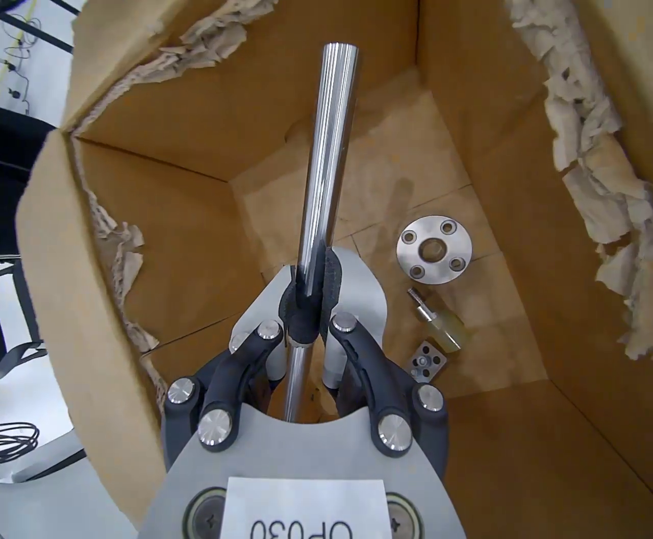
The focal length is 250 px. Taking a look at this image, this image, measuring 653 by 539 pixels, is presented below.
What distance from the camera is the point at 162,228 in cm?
18.1

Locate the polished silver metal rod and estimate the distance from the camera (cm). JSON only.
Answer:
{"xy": [327, 168], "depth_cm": 9.8}

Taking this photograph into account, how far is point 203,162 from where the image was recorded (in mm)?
221

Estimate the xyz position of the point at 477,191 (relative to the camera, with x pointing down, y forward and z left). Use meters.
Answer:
(-0.056, 0.189, -0.132)

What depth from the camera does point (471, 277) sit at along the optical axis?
0.20 m

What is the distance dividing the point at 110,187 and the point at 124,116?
45mm

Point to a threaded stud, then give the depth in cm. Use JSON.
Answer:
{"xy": [444, 324], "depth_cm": 20.2}

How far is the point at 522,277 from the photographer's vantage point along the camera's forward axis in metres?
0.17

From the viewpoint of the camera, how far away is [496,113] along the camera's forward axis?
112mm

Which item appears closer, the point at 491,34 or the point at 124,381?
the point at 491,34

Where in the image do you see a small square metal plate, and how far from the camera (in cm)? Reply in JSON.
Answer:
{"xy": [427, 362], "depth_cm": 20.8}

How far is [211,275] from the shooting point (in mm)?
208

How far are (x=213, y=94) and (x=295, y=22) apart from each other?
65mm

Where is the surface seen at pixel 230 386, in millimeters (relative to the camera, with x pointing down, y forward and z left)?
(34, 68, 22)

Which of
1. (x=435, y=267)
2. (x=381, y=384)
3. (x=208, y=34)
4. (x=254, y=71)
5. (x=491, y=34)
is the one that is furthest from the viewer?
(x=435, y=267)

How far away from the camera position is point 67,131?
143 millimetres

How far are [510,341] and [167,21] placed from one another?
30.8cm

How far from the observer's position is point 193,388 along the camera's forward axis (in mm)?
70

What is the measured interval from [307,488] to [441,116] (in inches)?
9.76

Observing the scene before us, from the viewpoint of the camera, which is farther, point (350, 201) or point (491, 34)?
point (350, 201)
